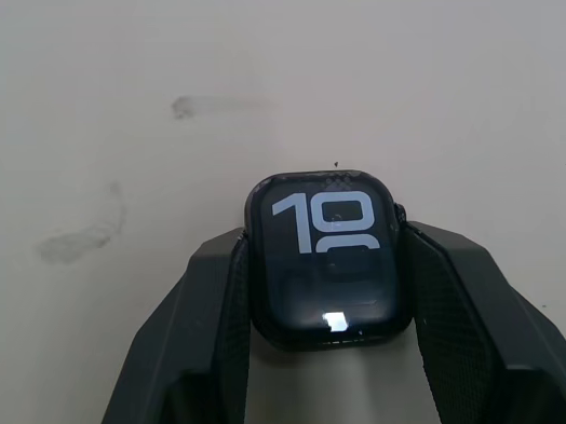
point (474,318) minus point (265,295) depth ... -0.03 m
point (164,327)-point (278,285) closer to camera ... point (164,327)
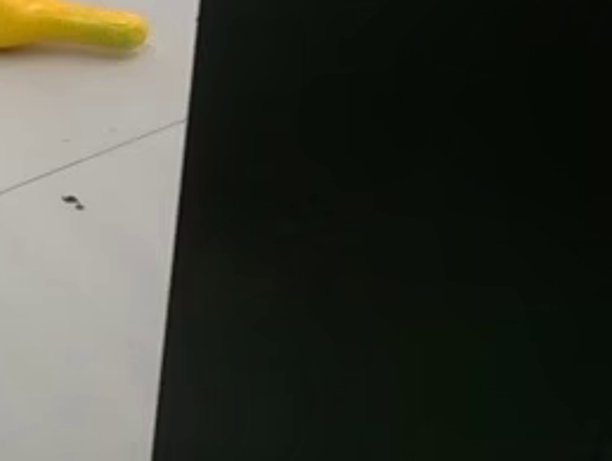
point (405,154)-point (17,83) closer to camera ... point (405,154)
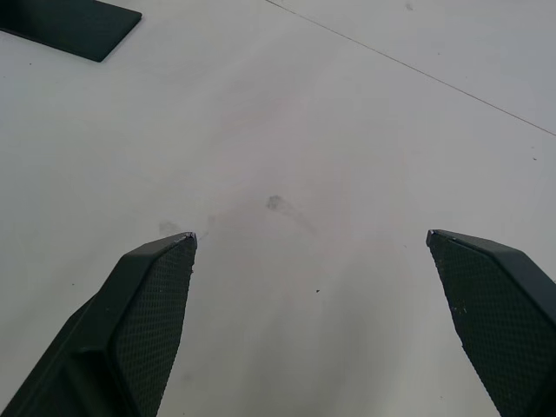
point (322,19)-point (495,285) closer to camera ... point (495,285)
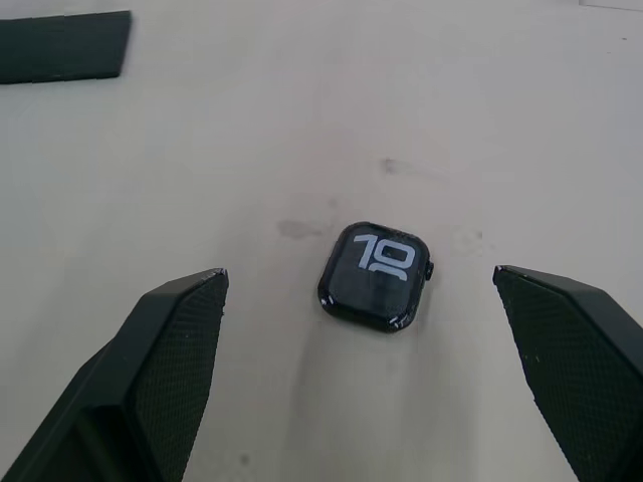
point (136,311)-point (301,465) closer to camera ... point (136,311)
